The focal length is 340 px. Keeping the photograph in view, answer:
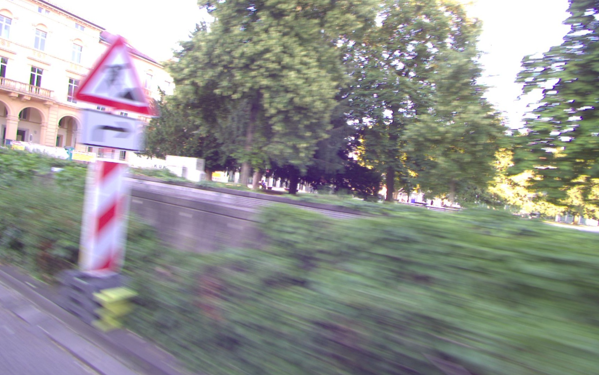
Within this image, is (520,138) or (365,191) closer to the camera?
(520,138)

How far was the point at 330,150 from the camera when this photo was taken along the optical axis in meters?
20.7

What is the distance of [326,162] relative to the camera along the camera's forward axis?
20.8 metres

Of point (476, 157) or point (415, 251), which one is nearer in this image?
point (415, 251)

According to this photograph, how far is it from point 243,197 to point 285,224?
5.38 meters

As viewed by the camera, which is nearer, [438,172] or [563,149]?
[563,149]

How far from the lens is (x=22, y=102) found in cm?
3760

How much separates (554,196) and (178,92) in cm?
1417

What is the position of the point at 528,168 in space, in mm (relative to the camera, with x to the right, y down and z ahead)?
(8502, -675, 12852)

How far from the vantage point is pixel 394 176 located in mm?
26910

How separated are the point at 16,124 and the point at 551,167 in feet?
156

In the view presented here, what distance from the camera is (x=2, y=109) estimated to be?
130 ft

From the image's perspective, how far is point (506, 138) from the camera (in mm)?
14274

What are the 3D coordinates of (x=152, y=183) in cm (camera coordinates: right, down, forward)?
(-440, -12, 1022)

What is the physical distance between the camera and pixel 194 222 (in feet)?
13.0

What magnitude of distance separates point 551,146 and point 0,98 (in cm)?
4770

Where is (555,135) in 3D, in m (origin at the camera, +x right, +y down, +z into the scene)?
(10.22, -1.99, 13.83)

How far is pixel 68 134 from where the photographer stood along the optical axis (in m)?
45.7

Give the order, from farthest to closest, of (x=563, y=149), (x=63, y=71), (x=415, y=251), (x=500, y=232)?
(x=63, y=71), (x=563, y=149), (x=500, y=232), (x=415, y=251)

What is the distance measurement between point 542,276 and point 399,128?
20980 millimetres

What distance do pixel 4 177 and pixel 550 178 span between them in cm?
1669

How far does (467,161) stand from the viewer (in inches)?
558

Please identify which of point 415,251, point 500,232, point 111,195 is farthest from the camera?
point 500,232
